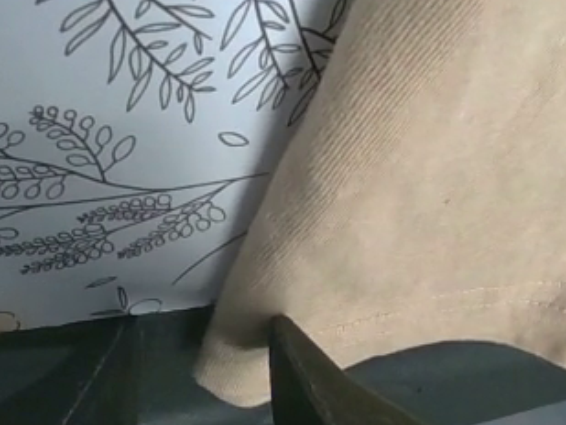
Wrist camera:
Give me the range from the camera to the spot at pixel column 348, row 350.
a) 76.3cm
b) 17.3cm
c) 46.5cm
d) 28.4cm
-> b) 17.3cm
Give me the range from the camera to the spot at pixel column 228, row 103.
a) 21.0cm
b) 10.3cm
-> b) 10.3cm
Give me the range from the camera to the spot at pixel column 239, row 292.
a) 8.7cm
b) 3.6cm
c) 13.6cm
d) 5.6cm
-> c) 13.6cm
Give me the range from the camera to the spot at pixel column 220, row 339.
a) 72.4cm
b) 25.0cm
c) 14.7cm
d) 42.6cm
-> c) 14.7cm
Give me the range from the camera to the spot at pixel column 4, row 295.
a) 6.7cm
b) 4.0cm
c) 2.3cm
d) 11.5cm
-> d) 11.5cm
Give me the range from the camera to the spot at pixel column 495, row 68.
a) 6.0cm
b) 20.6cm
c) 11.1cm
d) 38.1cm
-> c) 11.1cm
